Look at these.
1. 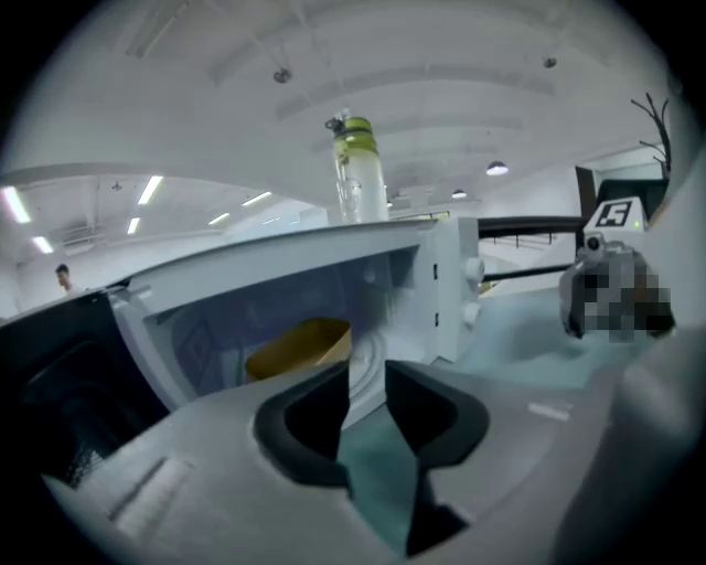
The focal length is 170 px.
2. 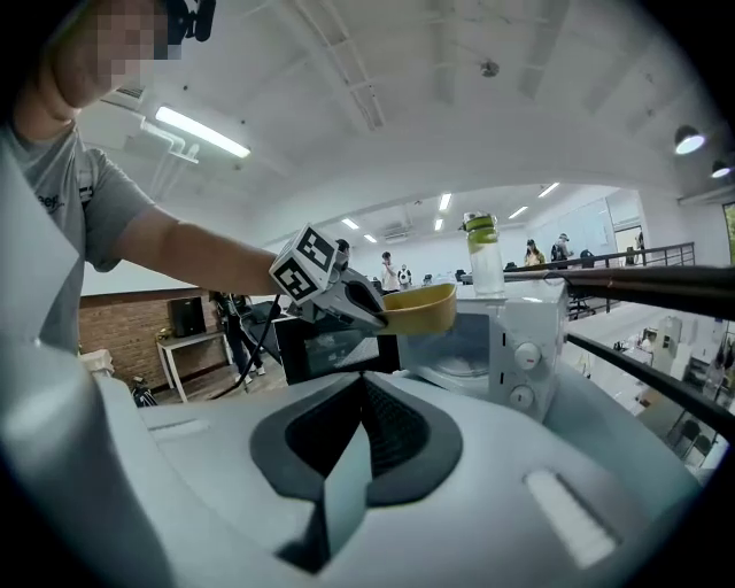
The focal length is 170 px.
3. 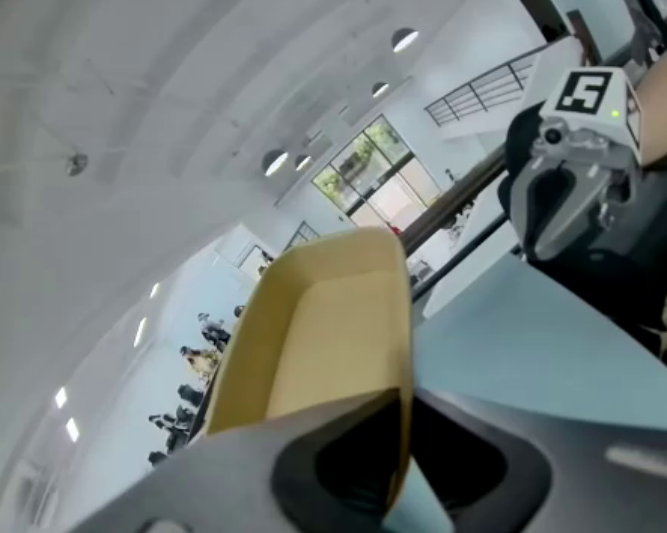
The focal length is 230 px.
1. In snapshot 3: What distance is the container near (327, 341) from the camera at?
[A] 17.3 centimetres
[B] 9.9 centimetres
A
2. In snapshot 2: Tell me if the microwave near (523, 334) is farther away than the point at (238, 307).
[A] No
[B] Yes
A
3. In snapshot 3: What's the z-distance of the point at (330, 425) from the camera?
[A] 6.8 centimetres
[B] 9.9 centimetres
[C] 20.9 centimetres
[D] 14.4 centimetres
A
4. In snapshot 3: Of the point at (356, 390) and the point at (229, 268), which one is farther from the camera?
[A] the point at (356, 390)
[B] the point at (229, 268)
B
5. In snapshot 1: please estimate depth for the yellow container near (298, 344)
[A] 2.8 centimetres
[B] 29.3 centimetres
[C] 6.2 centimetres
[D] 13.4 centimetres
B
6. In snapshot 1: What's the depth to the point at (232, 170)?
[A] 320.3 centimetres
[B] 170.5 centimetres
B
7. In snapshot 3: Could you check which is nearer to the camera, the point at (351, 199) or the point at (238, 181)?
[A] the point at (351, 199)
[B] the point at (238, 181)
B
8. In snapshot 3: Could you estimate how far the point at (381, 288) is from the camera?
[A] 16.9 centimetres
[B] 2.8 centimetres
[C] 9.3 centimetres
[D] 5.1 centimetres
A
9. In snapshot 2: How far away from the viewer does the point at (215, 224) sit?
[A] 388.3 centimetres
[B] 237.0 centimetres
B
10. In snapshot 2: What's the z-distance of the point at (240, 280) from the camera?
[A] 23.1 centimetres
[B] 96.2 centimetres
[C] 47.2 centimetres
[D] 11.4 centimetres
A
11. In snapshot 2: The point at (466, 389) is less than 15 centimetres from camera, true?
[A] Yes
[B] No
B
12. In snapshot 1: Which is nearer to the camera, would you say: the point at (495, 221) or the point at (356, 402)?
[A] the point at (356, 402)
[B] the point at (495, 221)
A
